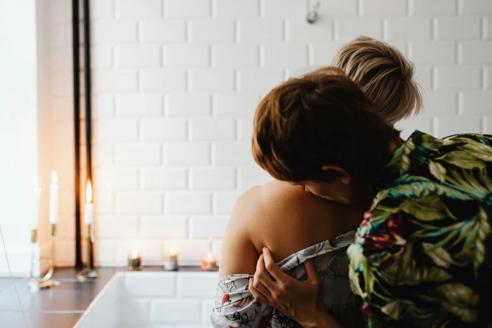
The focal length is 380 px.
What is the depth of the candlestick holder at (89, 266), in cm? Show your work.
Edges: (86, 224), (95, 278)
Actual span ≈ 22.3 cm
Span in the image = √((95 - 86)² + (278 - 224)²) = 55 px
Distance from the camera = focal length · actual span / span in the image = 380 · 22.3 / 55 = 154.1 cm
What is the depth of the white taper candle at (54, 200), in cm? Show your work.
Edges: (54, 170), (54, 223)
Actual span ≈ 19.8 cm
Span in the image = 223 - 170 = 53 px
Distance from the camera = focal length · actual span / span in the image = 380 · 19.8 / 53 = 142.0 cm
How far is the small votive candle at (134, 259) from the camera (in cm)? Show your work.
Edges: (134, 248), (134, 270)
Actual span ≈ 9.4 cm
Span in the image = 270 - 248 = 22 px
Distance from the camera = focal length · actual span / span in the image = 380 · 9.4 / 22 = 162.4 cm
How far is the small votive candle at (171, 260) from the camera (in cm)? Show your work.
Edges: (172, 247), (171, 271)
Actual span ≈ 10.3 cm
Span in the image = √((172 - 171)² + (271 - 247)²) = 24 px
Distance from the camera = focal length · actual span / span in the image = 380 · 10.3 / 24 = 163.1 cm
